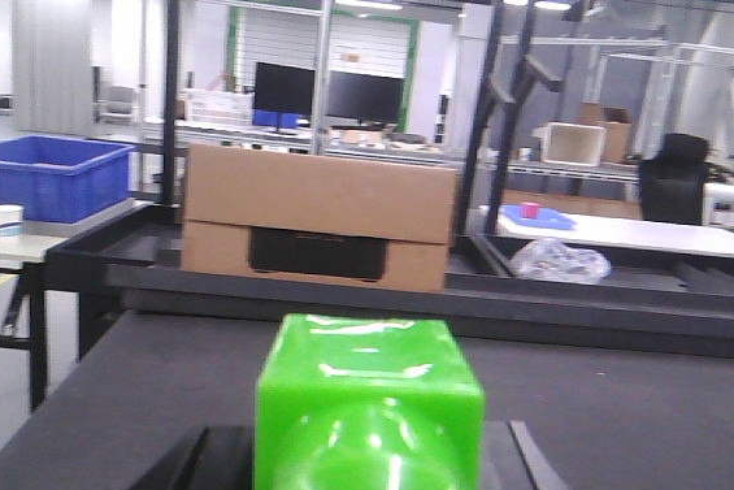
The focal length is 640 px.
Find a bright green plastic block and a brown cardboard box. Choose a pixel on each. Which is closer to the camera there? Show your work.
Bright green plastic block: pixel (369, 384), depth ≈ 8.9 cm
Brown cardboard box: pixel (316, 215), depth ≈ 105.1 cm
Compare the depths: 8.9 < 105.1
Closer to the camera: bright green plastic block
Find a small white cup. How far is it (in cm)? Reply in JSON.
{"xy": [5, 217], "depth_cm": 144.1}
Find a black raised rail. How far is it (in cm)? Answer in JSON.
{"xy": [337, 293], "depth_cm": 106.1}
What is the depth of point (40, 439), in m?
0.704
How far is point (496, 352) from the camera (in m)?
1.058
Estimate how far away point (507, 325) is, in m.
1.097
